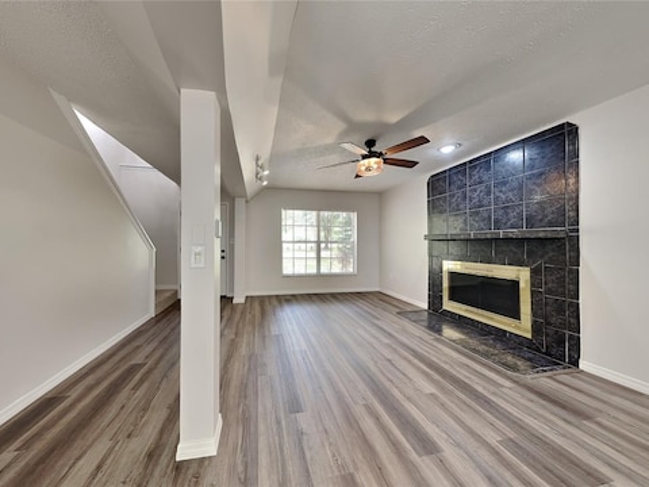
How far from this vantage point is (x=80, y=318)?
6.99 ft

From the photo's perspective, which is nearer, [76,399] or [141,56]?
[141,56]

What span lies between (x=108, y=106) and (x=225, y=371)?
2.33 metres

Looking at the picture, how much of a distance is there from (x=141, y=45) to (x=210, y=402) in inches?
72.7

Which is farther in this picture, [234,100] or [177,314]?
[177,314]

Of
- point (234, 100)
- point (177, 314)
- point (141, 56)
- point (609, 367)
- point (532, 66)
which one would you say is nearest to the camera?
point (141, 56)

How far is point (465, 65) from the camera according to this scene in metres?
1.90

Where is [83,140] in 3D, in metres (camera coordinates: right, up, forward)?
(-2.11, 0.90, 2.02)

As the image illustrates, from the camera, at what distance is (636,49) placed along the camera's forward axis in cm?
193

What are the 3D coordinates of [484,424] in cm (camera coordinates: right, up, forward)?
(98, -115, 185)

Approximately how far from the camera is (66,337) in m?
1.97

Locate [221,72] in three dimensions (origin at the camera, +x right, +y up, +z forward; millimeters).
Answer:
(-528, 846, 1249)

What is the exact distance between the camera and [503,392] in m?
2.25

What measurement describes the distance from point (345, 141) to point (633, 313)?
286cm

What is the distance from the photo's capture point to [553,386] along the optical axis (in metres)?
2.41

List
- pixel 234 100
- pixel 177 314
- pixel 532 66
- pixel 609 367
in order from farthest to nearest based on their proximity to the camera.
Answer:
pixel 177 314, pixel 609 367, pixel 532 66, pixel 234 100

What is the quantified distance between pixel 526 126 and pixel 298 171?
2.75m

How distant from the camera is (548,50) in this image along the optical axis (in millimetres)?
1845

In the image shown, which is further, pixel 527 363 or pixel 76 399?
pixel 527 363

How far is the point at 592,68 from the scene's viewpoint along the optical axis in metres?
2.10

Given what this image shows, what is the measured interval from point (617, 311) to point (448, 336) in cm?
143

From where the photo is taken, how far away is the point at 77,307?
2.09 m

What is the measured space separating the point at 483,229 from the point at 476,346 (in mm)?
1505
